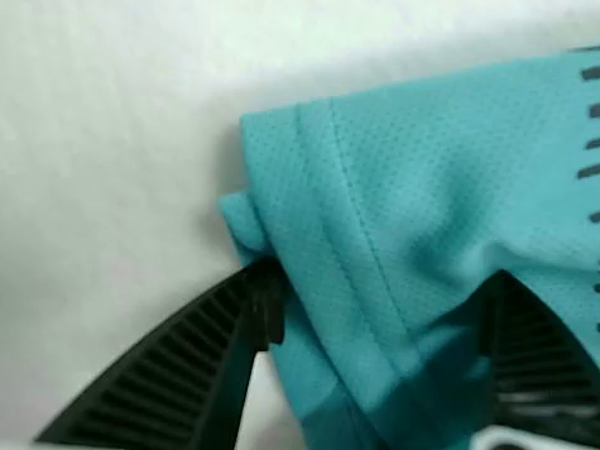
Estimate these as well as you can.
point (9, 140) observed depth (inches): 4.9
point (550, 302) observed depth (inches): 4.5
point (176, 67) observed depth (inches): 4.7
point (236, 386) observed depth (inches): 3.9
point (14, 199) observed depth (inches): 5.1
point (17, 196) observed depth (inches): 5.1
